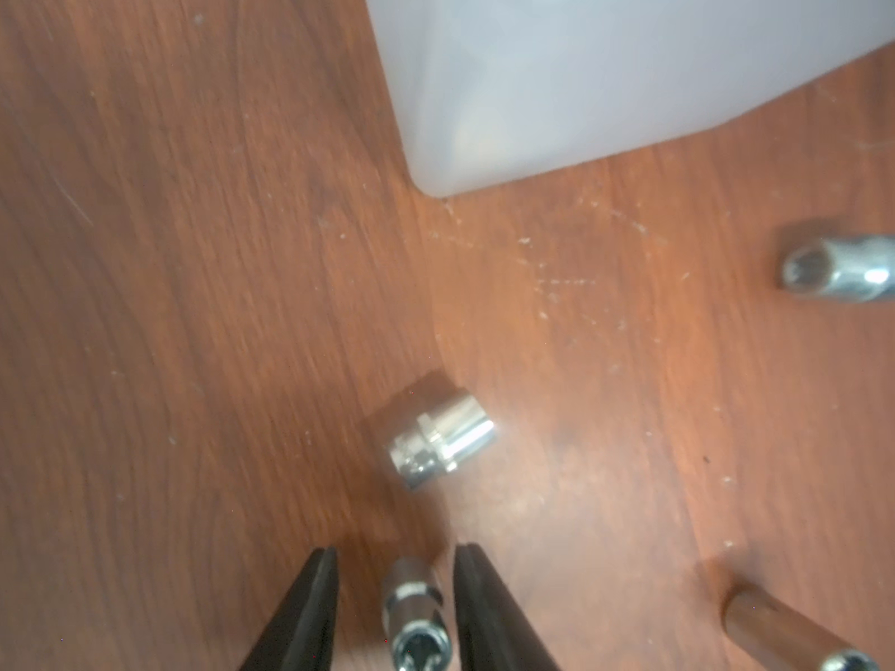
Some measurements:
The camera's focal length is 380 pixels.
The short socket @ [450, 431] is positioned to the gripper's right.
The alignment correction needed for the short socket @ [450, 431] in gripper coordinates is 13 mm to the right and 26 mm up.
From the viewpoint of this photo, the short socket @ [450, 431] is 95 mm away.
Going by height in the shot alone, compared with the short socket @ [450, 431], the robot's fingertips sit lower.
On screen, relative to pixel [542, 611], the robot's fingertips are higher.
